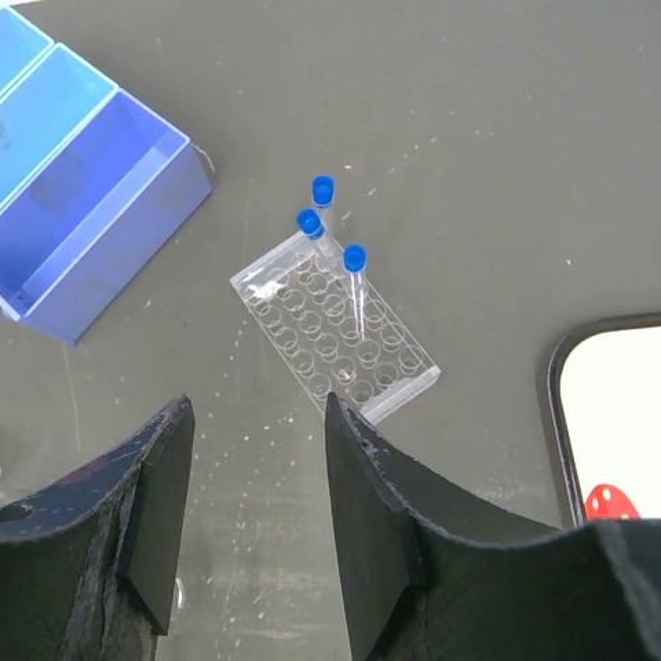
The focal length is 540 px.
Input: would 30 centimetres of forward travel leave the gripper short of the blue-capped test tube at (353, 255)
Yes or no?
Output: No.
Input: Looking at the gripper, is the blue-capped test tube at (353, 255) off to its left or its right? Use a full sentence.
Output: With respect to the fingers, the blue-capped test tube at (353, 255) is located on the right.
